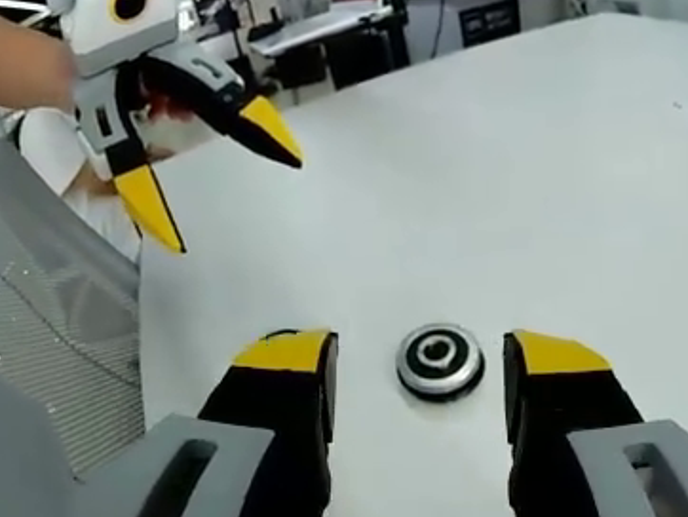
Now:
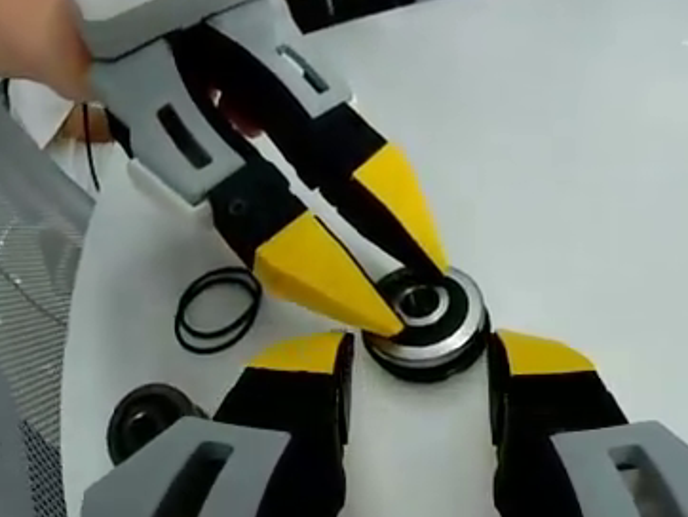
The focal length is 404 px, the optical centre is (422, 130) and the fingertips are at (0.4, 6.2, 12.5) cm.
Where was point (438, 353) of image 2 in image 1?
[451, 382]
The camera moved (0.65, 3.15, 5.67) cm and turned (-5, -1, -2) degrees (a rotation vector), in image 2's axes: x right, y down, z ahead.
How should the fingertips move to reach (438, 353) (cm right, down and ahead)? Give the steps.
Same point in image 1: (451, 382)
Lens distortion: too large to triangulate
Estimated depth ≈ 10.7 cm
Right of the camera ≈ 0.5 cm
Down from the camera ≈ 6.6 cm
Offset = (right, down, depth) − fingertips = (0.5, 6.6, 10.7) − (0.4, 6.2, 12.5) = (0.1, 0.4, -1.8) cm
Between the fingers? yes
